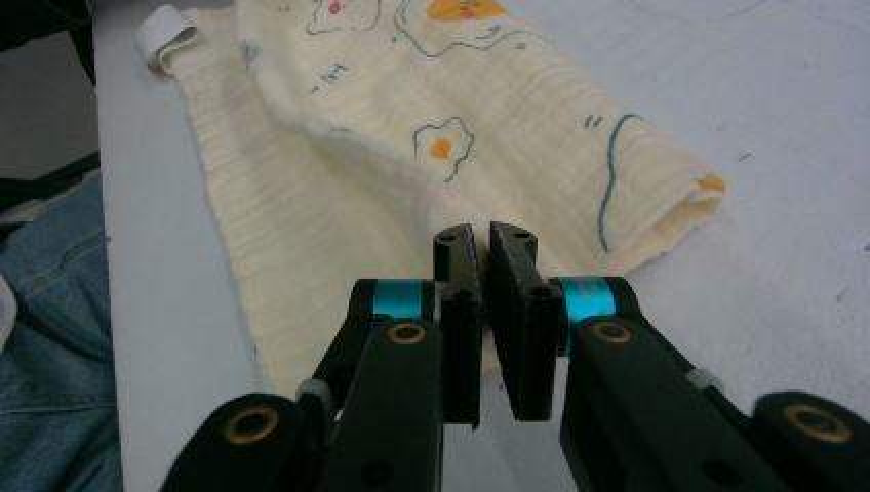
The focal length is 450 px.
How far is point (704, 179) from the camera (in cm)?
12.8
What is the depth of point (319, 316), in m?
0.150
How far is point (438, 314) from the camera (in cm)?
8.1
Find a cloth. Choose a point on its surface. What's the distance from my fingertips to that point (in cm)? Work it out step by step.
Where the fingertips would meet: at (469, 271), depth ~ 11.2 cm
Cloth: at (397, 117), depth ~ 19.3 cm
Forward = object depth - fingertip depth = 19.3 - 11.2 = 8.1 cm
Right of the fingertips ~ -2.5 cm
Down from the fingertips ~ -6.2 cm
Straight-line distance = sqrt(forward**2 + right**2 + down**2) = sqrt(8.1**2 + (-2.5)**2 + (-6.2)**2) = 10.5 cm
